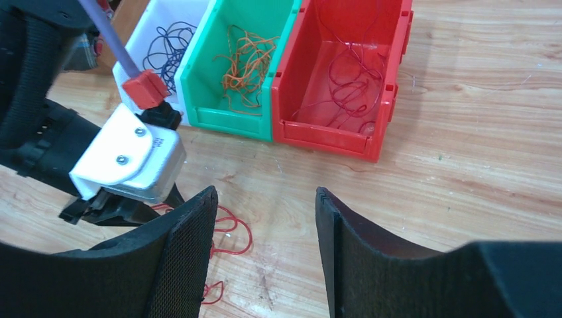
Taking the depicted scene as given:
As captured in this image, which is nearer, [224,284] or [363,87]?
[224,284]

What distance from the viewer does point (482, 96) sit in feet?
1.03

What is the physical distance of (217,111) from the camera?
0.35m

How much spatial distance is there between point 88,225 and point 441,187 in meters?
0.46

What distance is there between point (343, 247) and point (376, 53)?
341mm

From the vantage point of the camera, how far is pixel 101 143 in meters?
0.17

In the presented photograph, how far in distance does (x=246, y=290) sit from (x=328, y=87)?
26.3cm

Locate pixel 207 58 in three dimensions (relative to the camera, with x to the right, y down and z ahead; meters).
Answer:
(-0.091, -0.128, 0.367)

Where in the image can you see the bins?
(225,119)

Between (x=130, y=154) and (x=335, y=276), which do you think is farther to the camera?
(x=130, y=154)

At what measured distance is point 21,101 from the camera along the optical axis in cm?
17.5

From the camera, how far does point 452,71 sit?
0.33 m

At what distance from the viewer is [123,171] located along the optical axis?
16.3 centimetres

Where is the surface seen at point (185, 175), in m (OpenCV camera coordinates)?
(-0.127, 0.024, 0.389)

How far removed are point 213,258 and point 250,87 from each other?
0.760ft

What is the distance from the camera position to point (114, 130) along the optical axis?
169mm

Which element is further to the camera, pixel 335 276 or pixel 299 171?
pixel 299 171

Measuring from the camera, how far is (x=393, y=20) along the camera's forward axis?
1.064 feet
